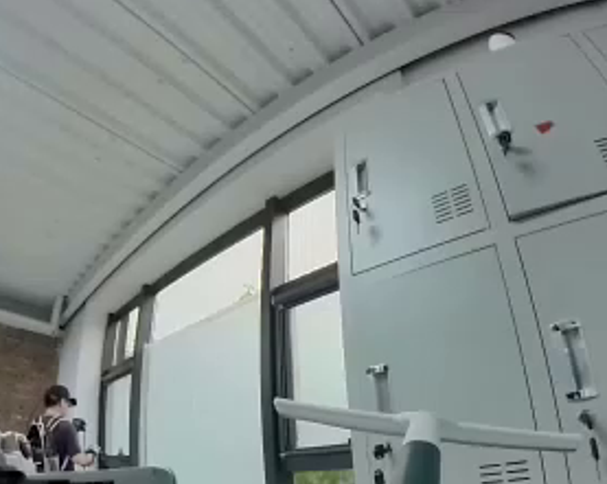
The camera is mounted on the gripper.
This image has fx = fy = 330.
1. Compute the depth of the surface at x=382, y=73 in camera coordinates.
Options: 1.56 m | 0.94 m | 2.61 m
1.56 m
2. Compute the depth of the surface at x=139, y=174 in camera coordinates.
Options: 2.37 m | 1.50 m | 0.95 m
2.37 m
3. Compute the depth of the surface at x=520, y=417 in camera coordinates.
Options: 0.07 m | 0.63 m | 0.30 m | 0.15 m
0.30 m
